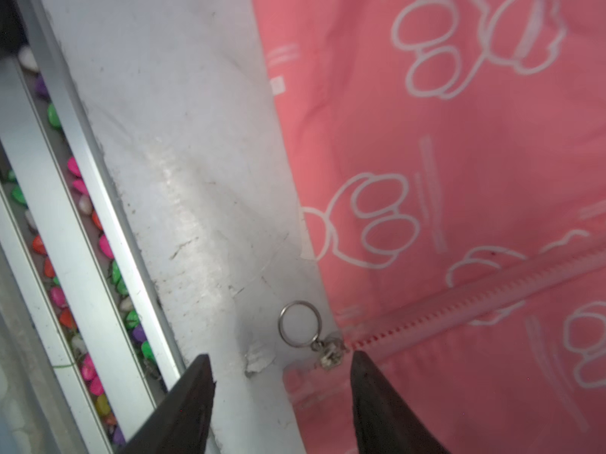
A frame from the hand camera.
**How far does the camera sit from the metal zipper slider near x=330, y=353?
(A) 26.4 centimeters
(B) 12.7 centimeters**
(B)

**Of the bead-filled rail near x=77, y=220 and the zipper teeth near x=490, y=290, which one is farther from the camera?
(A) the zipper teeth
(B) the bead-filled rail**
(A)

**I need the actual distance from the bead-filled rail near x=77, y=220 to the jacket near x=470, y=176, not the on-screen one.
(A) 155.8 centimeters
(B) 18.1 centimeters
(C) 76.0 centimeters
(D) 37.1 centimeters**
(B)

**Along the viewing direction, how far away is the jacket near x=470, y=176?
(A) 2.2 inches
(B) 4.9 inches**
(B)

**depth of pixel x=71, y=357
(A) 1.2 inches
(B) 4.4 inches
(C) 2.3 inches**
(B)

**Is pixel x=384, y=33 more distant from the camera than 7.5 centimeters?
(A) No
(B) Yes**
(B)

